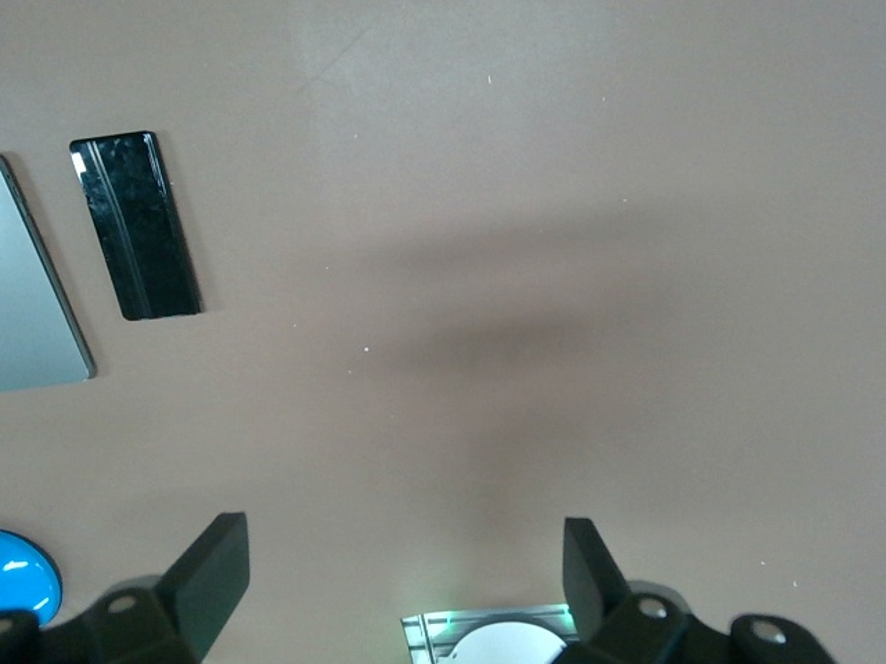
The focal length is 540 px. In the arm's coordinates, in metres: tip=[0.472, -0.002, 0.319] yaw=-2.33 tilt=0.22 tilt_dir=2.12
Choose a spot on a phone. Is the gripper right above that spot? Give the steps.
Phone: at (118, 166)
Where the gripper would land: (451, 281)
Gap right in the image ≈ -0.277 m
Gap up in the image ≈ 0.100 m
Image right, in the arm's axes = (cos(yaw), sin(yaw)) = (cos(-2.33), sin(-2.33)) = (-0.688, -0.725)
Image up, in the arm's axes = (-sin(yaw), cos(yaw)) = (0.725, -0.688)
Move = gap right · image right + gap up · image up = -0.277 · (-0.688, -0.725) + 0.100 · (0.725, -0.688) = (0.263, 0.132) m
Target = tip + move = (0.472, -0.002) + (0.263, 0.132) = (0.735, 0.130) m
Length of the move = √(0.263² + 0.132²) = 0.294 m
Lined up (within 0.02 m)? 0.294 ≥ 0.02, so no
